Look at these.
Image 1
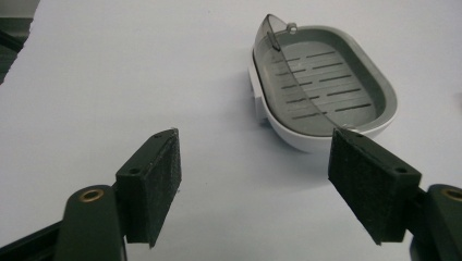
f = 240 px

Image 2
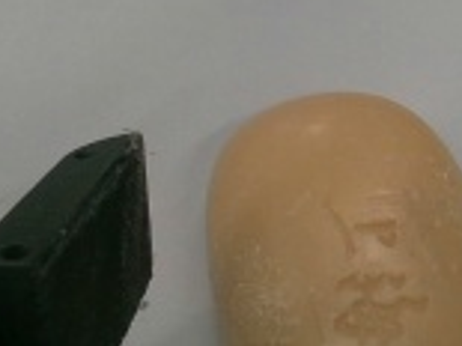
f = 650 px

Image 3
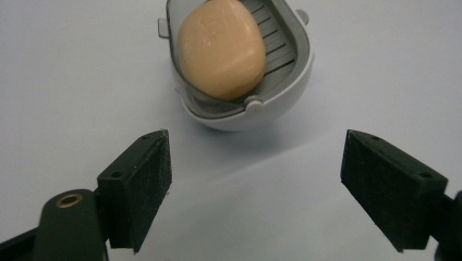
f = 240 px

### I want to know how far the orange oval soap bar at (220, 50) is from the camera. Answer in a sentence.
The depth is 14.5 cm.

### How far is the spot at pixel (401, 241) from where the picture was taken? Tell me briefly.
Approximately 6.9 cm.

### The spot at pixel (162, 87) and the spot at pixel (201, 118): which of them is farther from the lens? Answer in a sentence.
It would be the spot at pixel (162, 87).

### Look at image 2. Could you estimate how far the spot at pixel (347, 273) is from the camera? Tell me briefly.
Close to 12.0 cm.

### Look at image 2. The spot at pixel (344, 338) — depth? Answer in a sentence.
It's 11.4 cm away.

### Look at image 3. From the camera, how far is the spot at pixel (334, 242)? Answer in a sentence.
The spot at pixel (334, 242) sits about 13.1 cm away.

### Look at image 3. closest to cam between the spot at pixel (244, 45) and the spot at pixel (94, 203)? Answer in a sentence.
The nearer one is the spot at pixel (94, 203).

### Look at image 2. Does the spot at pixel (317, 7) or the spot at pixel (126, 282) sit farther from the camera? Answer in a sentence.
The spot at pixel (317, 7) is the farther one.

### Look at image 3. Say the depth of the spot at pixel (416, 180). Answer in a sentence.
I'd estimate 6.4 cm.

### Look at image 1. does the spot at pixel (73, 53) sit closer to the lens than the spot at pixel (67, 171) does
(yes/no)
no

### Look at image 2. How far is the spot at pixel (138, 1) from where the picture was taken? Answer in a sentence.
The spot at pixel (138, 1) sits about 18.8 cm away.

